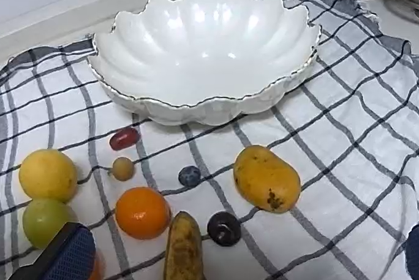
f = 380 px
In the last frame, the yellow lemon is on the left.
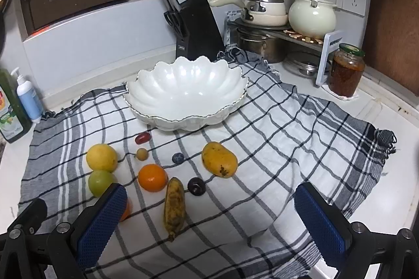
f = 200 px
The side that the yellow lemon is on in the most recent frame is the left.
